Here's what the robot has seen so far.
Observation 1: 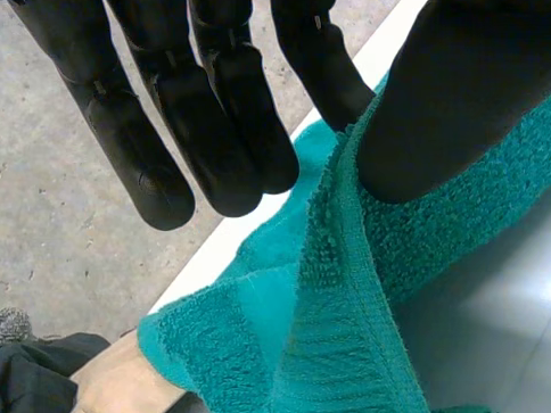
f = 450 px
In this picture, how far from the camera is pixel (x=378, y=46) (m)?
0.684 m
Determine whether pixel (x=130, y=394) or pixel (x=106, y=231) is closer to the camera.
pixel (x=130, y=394)
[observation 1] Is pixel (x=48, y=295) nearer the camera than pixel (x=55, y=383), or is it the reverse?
pixel (x=55, y=383)
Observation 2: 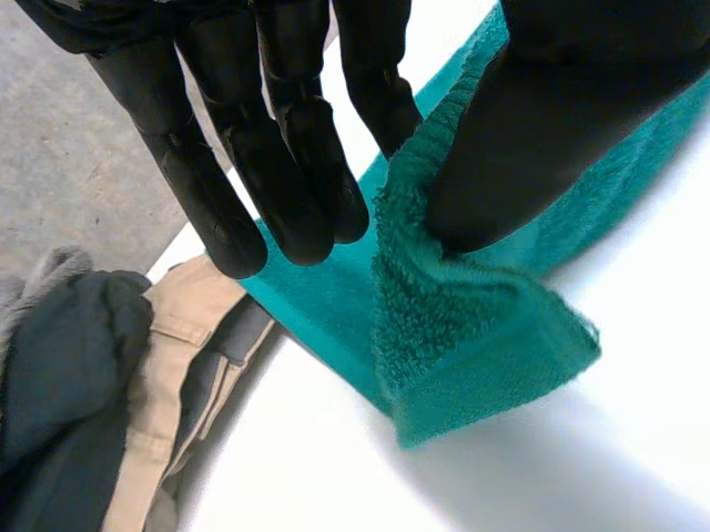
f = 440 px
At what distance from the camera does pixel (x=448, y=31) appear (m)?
0.486 m
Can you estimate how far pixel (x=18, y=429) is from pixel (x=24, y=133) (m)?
0.472 m
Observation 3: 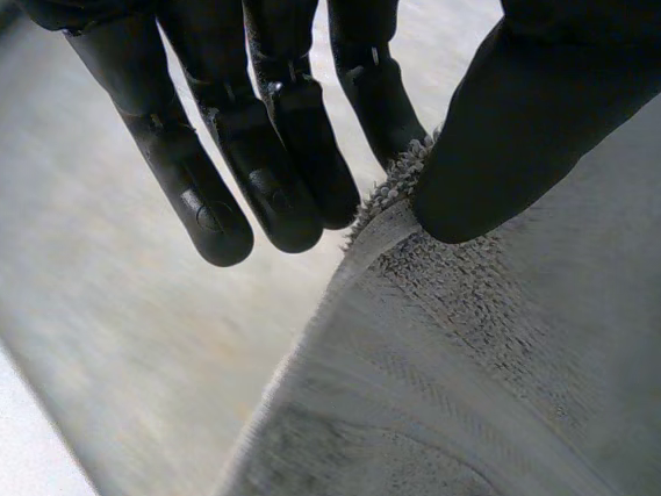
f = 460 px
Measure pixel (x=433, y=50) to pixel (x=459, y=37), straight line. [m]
0.047 m
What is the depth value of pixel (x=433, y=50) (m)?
0.756 m
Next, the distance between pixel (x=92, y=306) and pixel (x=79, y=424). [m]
0.184 m
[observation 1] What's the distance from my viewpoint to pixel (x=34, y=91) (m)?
0.582 m
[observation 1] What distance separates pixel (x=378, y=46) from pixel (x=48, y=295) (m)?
0.589 m
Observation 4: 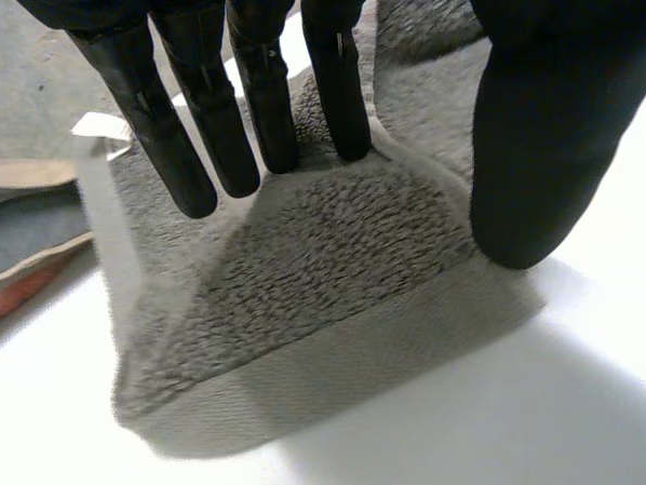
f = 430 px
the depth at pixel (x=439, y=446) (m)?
0.140 m
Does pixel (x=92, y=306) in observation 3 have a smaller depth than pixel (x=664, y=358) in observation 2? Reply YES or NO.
NO
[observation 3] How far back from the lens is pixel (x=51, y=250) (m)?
0.821 m
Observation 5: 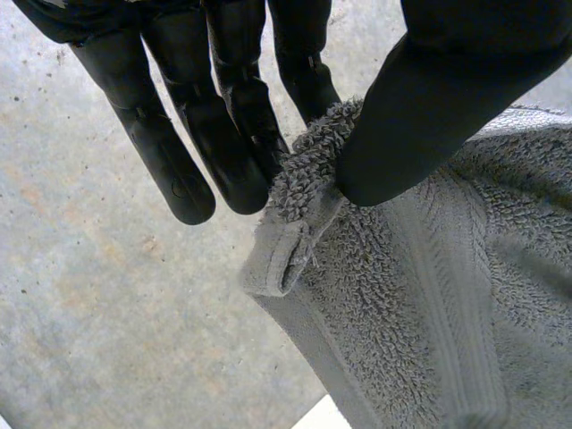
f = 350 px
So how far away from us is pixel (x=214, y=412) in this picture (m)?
0.599 m
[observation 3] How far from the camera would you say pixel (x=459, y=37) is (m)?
0.752 m
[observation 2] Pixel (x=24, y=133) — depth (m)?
0.553 m
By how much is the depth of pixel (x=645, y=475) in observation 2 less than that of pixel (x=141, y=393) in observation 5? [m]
0.387 m
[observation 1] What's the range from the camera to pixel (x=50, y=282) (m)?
0.586 m
